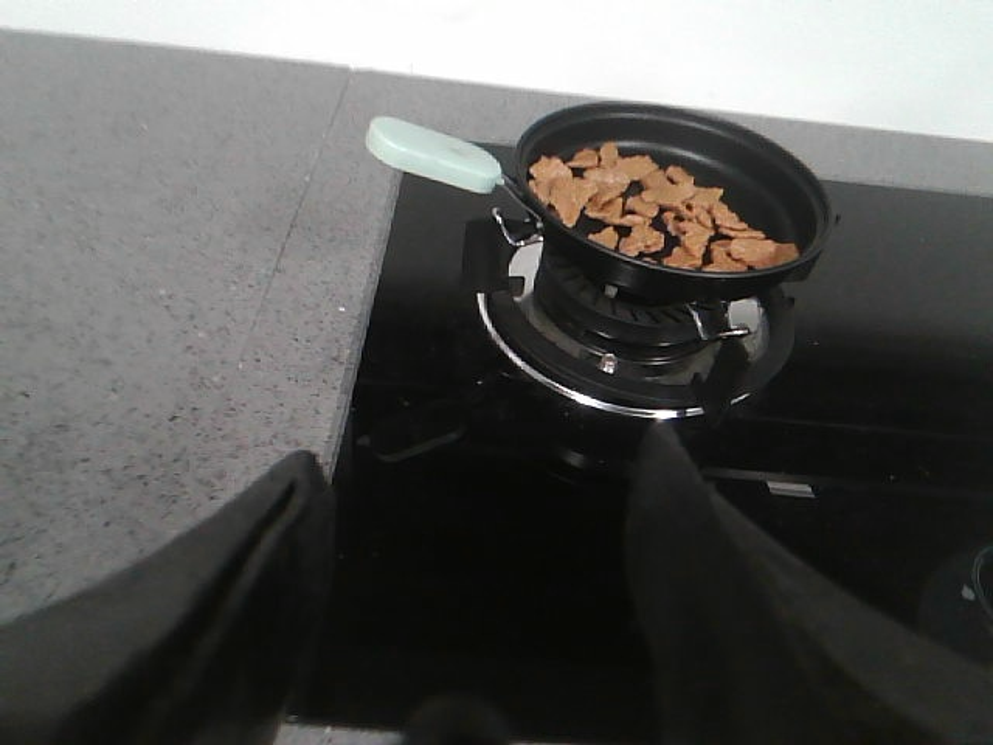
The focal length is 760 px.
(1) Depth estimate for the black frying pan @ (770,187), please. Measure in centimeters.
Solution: 42.5cm
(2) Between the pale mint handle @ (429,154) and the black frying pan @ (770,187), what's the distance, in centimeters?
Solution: 20.4cm
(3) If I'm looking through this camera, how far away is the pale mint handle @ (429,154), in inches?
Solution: 13.1in
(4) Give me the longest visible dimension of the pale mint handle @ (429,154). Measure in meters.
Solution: 0.064m
